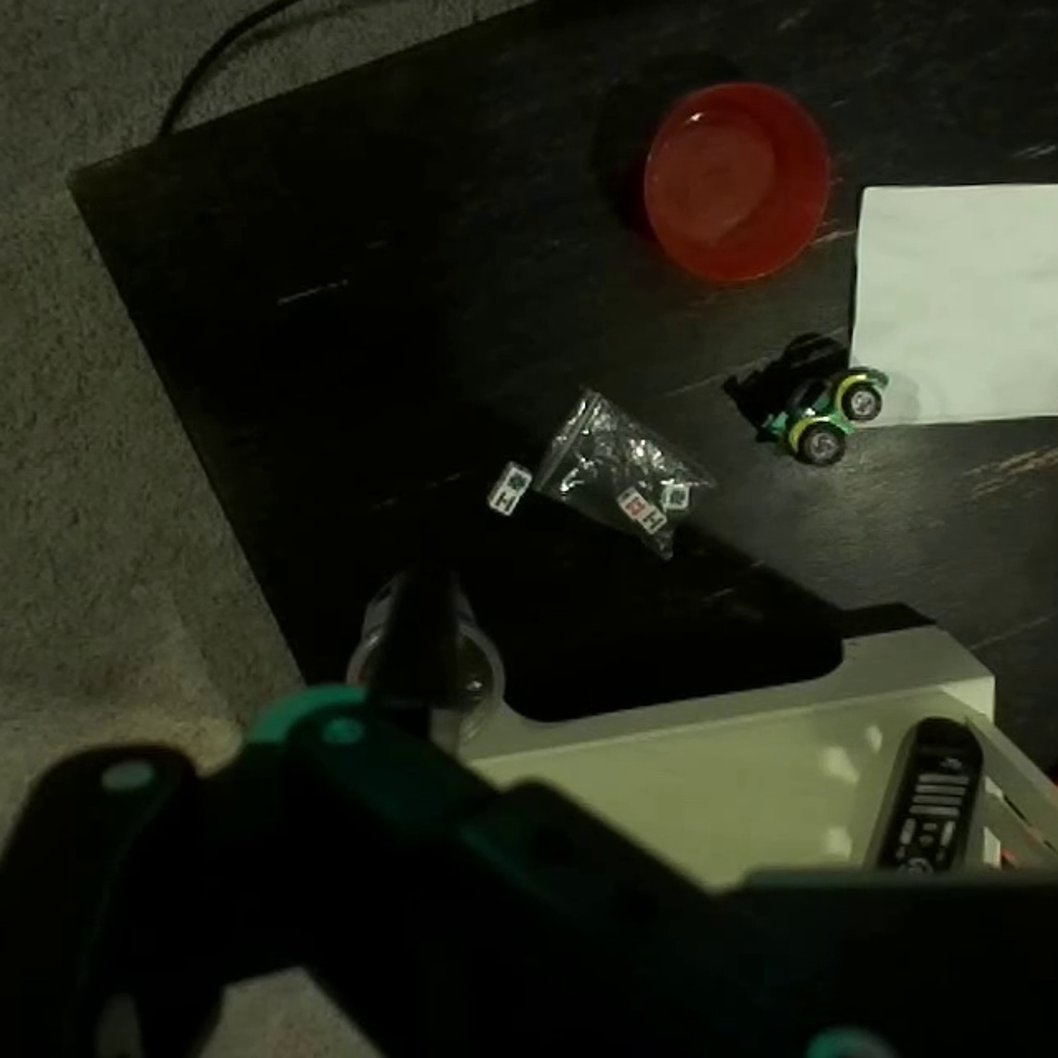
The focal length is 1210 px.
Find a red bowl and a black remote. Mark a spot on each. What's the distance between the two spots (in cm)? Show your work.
Red bowl: pixel (739, 161), depth ≈ 79.8 cm
Black remote: pixel (938, 759), depth ≈ 84.0 cm
Gap across the image ≈ 42.9 cm
Depth gap = 84.0 - 79.8 = 4.2 cm
Distance = sqrt(gap across the image^2 + depth gap^2) = sqrt(42.9^2 + 4.2^2) = 43.1 cm
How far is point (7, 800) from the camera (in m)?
1.300
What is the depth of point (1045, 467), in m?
0.910
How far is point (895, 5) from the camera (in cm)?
78.9
